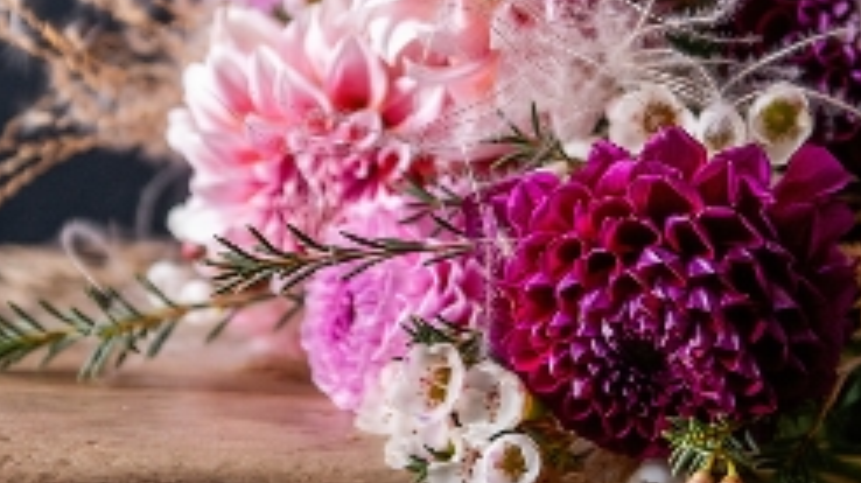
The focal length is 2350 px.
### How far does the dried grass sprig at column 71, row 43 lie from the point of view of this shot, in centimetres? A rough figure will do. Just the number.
67

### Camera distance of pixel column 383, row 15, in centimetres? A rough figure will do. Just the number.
59

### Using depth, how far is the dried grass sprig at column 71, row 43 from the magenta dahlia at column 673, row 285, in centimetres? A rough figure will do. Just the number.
23

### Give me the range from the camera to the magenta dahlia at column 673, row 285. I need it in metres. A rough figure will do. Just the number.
0.53

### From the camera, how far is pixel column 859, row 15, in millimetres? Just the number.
597

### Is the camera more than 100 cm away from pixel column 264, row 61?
No.

